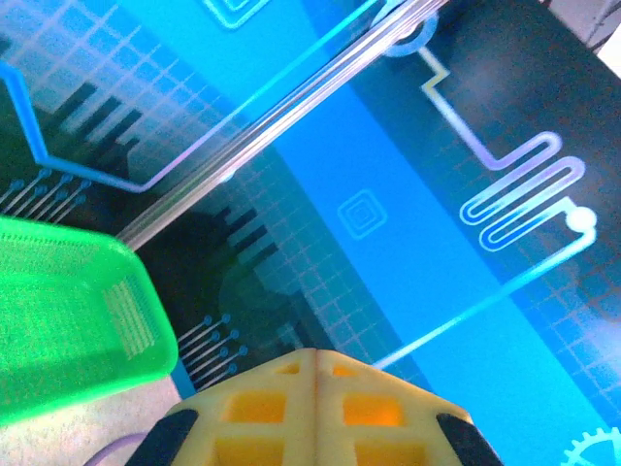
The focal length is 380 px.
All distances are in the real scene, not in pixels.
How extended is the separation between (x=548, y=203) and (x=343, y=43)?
45.4cm

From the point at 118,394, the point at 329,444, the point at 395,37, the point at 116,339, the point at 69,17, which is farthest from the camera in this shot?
the point at 395,37

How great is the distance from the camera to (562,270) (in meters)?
0.59

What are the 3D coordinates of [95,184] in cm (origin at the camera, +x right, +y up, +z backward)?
(-38.1, 8.4, -66.6)

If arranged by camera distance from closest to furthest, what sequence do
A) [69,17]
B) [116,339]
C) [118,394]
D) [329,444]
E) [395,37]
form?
[329,444], [69,17], [118,394], [116,339], [395,37]

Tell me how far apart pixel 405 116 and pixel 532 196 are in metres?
0.26

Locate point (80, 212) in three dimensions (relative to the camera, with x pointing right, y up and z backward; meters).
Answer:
(-0.432, 0.038, -0.703)

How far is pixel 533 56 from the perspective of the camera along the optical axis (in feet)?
2.07

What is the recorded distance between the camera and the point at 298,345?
713mm

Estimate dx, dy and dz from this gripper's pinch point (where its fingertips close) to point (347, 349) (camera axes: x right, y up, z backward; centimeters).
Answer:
(6.7, -17.7, -59.3)

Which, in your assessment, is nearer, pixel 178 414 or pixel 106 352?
pixel 178 414

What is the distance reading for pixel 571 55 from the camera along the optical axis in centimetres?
61.2

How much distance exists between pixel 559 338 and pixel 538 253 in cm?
13.4

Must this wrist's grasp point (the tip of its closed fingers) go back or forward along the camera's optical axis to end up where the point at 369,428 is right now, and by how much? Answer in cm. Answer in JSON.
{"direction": "back", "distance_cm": 3.4}

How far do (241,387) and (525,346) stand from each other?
651 millimetres

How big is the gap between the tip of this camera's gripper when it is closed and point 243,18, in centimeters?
57.1

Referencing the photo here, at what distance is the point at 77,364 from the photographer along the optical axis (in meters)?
0.56

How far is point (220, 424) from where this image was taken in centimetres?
6.0

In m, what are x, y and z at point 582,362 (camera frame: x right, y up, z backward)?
(0.415, -0.198, -0.569)

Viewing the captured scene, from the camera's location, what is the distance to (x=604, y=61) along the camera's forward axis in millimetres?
596

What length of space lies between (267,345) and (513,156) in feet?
1.83

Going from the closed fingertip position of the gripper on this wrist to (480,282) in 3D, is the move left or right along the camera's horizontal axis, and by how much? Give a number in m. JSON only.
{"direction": "right", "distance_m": 0.282}

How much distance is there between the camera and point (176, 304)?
32.01 inches

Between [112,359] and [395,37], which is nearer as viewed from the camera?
[112,359]

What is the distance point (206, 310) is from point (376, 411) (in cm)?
76.3

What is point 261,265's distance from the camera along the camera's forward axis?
29.84 inches

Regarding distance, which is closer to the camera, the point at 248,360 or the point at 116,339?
the point at 116,339
